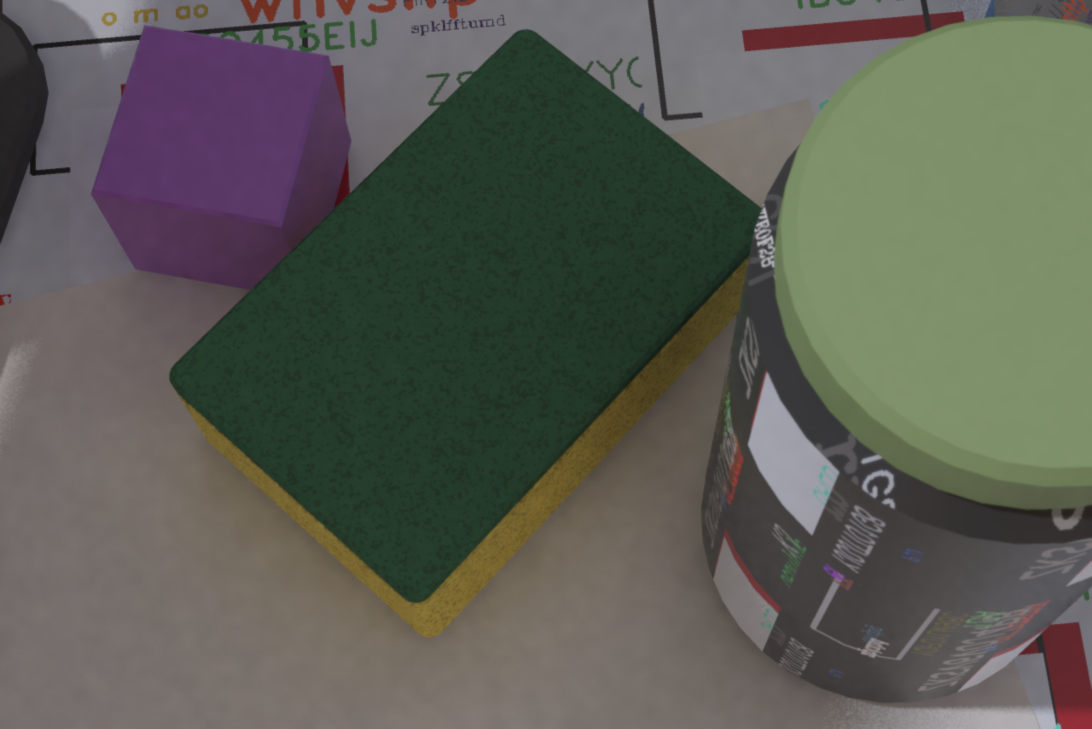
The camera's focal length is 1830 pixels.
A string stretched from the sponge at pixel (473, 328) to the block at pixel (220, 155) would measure 7 cm.
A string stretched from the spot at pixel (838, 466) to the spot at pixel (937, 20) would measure 21 cm.
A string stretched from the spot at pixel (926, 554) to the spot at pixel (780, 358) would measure 4 cm.
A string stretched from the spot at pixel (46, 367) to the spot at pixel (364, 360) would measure 9 cm.
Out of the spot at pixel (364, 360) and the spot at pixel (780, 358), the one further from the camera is the spot at pixel (364, 360).
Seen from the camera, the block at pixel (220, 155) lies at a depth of 39 cm.
